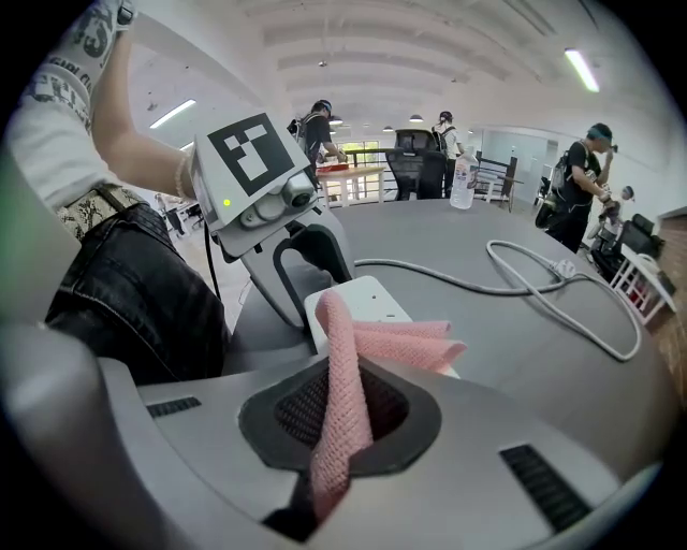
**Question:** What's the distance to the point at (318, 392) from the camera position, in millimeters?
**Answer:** 71mm.

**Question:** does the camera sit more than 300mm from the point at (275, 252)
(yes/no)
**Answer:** No.

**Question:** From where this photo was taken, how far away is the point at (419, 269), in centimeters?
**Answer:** 22.8cm.

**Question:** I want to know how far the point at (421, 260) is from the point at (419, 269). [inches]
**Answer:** 1.2in.

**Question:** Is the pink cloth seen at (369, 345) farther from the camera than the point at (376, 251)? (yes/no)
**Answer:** No.

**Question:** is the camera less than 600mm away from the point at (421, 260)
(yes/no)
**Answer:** Yes.

